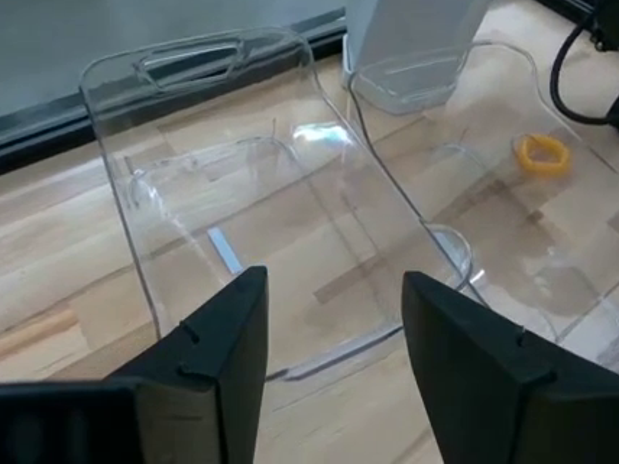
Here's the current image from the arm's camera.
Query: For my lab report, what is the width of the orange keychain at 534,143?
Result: 5.4cm
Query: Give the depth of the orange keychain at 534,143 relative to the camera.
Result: 47.0cm
